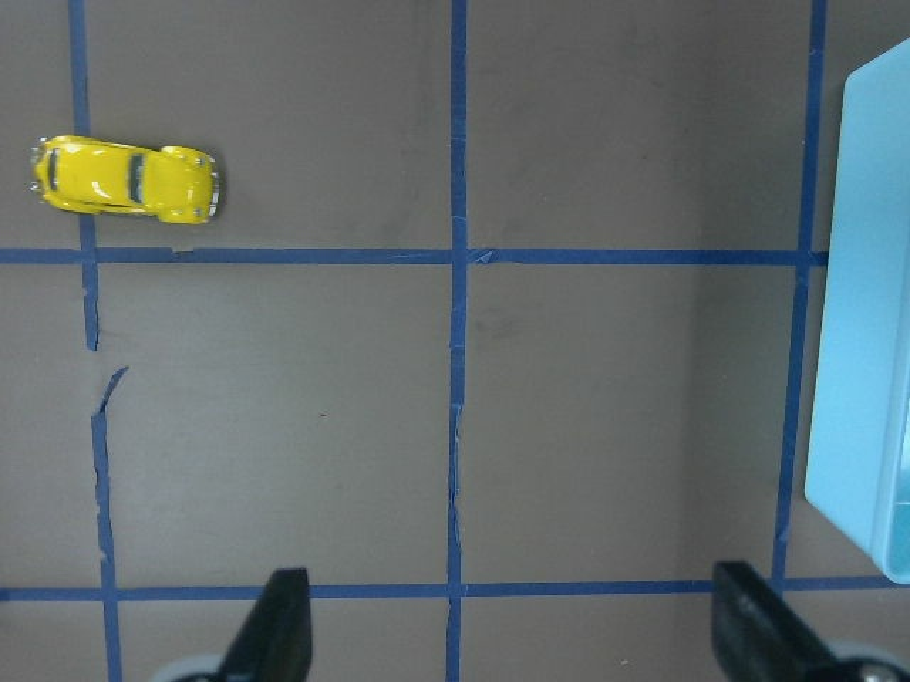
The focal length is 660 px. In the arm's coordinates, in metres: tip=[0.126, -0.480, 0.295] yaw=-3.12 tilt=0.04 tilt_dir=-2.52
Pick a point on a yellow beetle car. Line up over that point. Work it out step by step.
Yellow beetle car: at (83, 174)
Spot straight below the gripper: (464, 393)
Error right in the picture: about -0.233 m
Error up in the picture: about 0.147 m
Picture right, in the arm's axes = (cos(yaw), sin(yaw)) = (cos(-3.12), sin(-3.12)) = (-1.000, -0.022)
Picture up, in the arm's axes = (-sin(yaw), cos(yaw)) = (0.022, -1.000)
Move = error right * picture right + error up * picture up = -0.233 * (-1.000, -0.022) + 0.147 * (0.022, -1.000) = (0.236, -0.142) m
Goal = tip + move = (0.126, -0.480) + (0.236, -0.142) = (0.362, -0.622) m
Distance to move = sqrt(0.236^2 + (-0.142)^2) = 0.275 m
Lined up already (within 0.02 m)? 0.275 >= 0.02, so no
